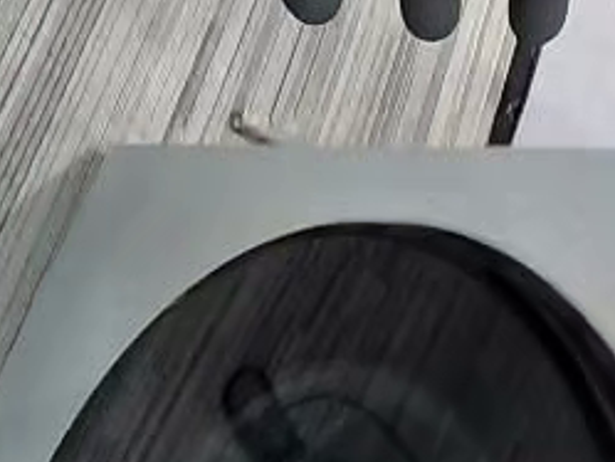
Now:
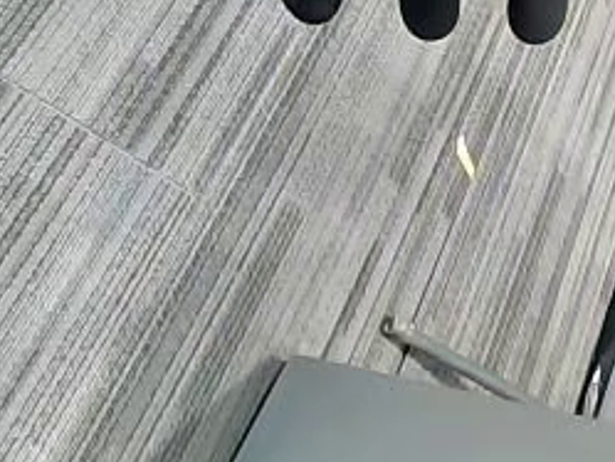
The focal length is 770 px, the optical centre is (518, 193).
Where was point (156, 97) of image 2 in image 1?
out of view
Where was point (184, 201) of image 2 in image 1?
out of view
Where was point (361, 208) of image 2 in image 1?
out of view
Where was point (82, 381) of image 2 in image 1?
out of view
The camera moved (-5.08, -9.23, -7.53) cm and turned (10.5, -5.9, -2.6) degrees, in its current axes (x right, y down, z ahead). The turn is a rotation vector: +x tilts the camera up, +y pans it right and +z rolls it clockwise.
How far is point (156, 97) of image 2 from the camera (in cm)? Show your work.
Same point in image 1: out of view, so can't triangulate
Estimated depth ≈ 72.1 cm
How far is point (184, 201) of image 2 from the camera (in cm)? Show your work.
Same point in image 1: out of view, so can't triangulate
Estimated depth ≈ 73.4 cm
